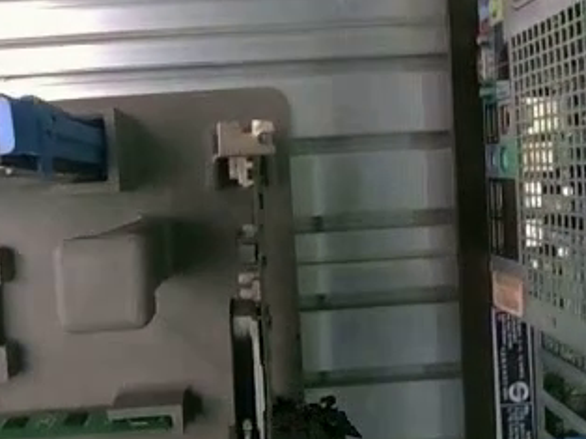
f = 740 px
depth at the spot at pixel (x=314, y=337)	38.2 cm
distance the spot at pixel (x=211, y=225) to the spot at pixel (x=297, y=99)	7.7 cm
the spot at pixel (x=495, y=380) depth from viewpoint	37.0 cm
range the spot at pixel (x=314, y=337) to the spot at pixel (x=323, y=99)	12.2 cm
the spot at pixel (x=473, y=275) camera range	36.6 cm
